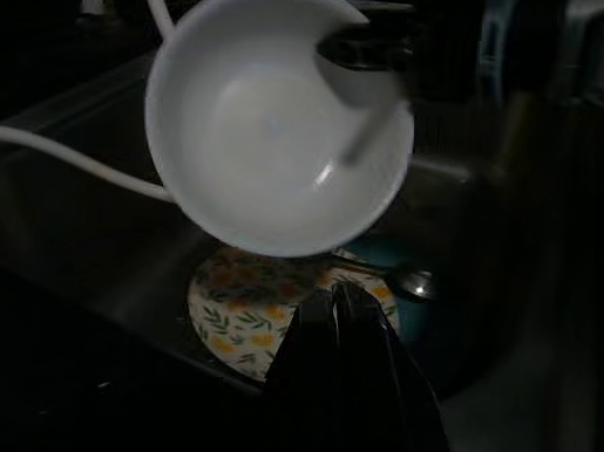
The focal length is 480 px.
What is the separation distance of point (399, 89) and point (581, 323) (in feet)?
0.48

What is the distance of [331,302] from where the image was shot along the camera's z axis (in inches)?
3.80

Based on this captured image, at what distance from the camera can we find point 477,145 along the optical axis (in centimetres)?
57.6

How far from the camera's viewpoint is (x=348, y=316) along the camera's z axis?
0.09 metres

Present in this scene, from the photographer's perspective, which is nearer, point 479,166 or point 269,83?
point 269,83

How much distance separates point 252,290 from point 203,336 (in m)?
0.06

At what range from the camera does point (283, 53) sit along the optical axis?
0.28 meters

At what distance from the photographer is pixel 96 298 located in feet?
1.41

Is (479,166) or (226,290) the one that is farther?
(479,166)

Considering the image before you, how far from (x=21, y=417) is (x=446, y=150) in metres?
0.54

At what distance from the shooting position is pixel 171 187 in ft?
0.79

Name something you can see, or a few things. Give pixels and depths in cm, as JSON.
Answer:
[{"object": "bowl", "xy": [271, 122], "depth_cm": 28.8}, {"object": "spoon", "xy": [389, 278], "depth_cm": 44.9}]

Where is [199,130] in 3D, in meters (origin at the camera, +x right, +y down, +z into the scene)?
(-0.059, -0.056, 0.273)

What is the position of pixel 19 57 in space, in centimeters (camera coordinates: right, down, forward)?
(-24.6, -14.6, 40.4)

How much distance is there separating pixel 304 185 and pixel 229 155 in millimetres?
49

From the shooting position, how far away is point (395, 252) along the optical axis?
19.34 inches

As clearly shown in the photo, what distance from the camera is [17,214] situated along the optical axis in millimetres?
343

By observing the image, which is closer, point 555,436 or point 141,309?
point 555,436
